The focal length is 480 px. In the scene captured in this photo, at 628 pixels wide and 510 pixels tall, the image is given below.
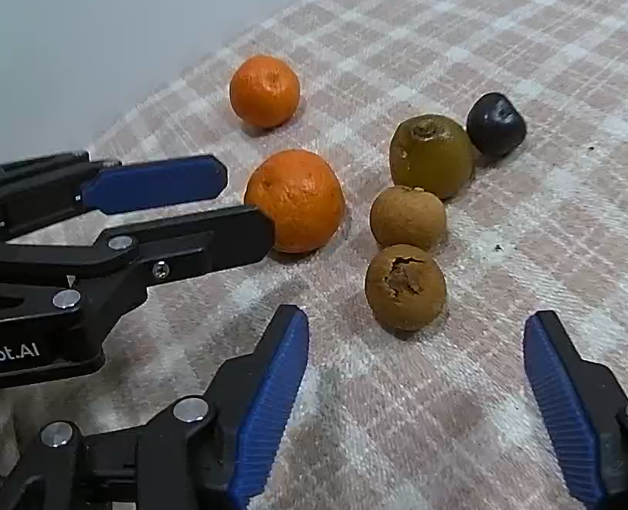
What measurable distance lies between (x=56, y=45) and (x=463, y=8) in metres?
0.27

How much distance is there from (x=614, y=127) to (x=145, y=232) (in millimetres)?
179

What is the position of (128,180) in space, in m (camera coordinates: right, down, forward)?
(-0.071, -0.026, 0.170)

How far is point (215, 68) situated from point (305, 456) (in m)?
0.26

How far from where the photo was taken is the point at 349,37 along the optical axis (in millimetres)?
270

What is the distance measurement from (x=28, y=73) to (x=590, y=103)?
338mm

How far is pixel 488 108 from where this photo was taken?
0.17 meters

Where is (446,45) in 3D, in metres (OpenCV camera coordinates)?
(0.069, -0.112, 0.231)

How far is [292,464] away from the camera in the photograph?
13.9cm

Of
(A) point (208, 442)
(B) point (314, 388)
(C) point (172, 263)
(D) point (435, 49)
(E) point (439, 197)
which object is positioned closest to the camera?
(A) point (208, 442)

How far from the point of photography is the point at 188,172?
18.0 cm

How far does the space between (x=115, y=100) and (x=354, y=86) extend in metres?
0.19

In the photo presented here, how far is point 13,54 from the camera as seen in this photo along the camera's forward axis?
0.25m

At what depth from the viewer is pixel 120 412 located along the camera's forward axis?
0.17m

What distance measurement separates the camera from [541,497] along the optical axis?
0.11 meters

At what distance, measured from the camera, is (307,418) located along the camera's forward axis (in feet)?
0.48

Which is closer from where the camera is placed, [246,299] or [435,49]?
[246,299]

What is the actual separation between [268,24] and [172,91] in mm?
85

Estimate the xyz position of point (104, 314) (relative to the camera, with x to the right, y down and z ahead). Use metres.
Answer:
(-0.050, 0.015, 0.106)

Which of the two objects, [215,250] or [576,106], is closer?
[215,250]

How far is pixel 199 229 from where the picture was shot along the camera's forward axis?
13.7cm

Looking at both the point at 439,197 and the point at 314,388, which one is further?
the point at 439,197

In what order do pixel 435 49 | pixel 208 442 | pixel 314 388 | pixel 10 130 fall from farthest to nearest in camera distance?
1. pixel 10 130
2. pixel 435 49
3. pixel 314 388
4. pixel 208 442
